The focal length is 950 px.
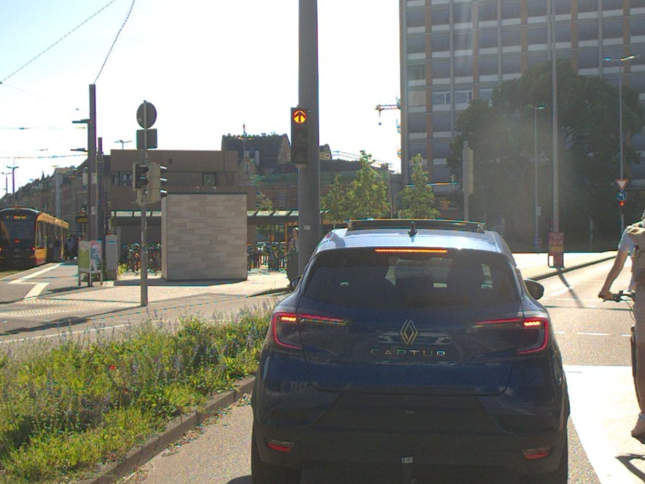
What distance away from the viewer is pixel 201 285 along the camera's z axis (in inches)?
1130

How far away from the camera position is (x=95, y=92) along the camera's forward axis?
3725 centimetres

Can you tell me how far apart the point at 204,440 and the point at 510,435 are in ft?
9.82

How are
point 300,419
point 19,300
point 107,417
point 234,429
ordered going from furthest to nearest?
point 19,300
point 234,429
point 107,417
point 300,419

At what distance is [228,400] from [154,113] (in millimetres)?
15103

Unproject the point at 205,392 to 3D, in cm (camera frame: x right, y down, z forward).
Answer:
(-104, 127, 853)

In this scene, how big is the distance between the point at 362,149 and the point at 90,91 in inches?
743

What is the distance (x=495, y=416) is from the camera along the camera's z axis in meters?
4.88

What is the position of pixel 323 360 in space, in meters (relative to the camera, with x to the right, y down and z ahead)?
(0.00, 0.59, 5.01)

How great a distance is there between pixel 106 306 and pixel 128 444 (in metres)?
16.4

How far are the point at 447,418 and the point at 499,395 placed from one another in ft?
0.97

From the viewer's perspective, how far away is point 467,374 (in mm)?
4905

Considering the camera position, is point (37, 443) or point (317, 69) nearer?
point (37, 443)

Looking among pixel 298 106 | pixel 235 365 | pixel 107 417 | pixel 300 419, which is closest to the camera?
pixel 300 419

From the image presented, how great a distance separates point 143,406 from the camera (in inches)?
296

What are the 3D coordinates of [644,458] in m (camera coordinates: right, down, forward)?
(2.32, 1.48, 6.75)

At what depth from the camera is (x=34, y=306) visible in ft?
72.8

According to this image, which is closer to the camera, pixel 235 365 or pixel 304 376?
pixel 304 376

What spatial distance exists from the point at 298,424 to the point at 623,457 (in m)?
2.85

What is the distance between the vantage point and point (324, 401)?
16.3ft

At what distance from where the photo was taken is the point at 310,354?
5.08 metres

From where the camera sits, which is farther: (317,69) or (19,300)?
(19,300)

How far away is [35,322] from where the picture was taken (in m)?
18.5
